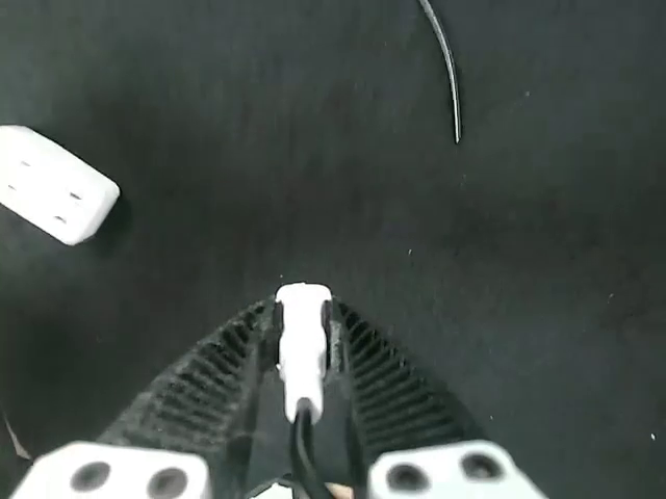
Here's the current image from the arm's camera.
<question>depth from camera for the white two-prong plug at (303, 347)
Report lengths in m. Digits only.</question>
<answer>0.12</answer>
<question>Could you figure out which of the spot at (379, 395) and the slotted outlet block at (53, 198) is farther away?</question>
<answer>slotted outlet block at (53, 198)</answer>
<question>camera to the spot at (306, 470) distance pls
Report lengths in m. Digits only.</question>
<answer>0.10</answer>
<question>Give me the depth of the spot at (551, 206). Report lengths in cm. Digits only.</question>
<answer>21</answer>
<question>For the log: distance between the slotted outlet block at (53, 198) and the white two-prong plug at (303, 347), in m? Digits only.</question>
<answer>0.14</answer>
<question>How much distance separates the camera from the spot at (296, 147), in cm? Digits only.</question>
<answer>20</answer>
